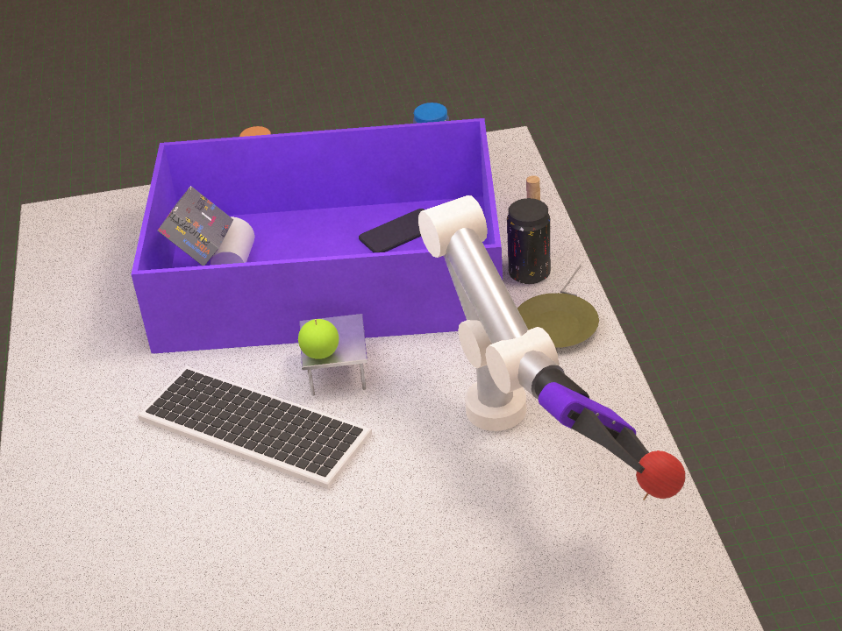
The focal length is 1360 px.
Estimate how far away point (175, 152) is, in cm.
251.2
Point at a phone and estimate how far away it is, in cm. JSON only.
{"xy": [392, 233], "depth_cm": 250.9}
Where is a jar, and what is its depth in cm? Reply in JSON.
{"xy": [529, 241], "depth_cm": 231.6}
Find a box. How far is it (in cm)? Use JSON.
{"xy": [196, 226], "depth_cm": 224.2}
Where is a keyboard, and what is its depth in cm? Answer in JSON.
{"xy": [257, 426], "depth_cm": 212.4}
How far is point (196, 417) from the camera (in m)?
2.150
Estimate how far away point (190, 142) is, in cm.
250.2
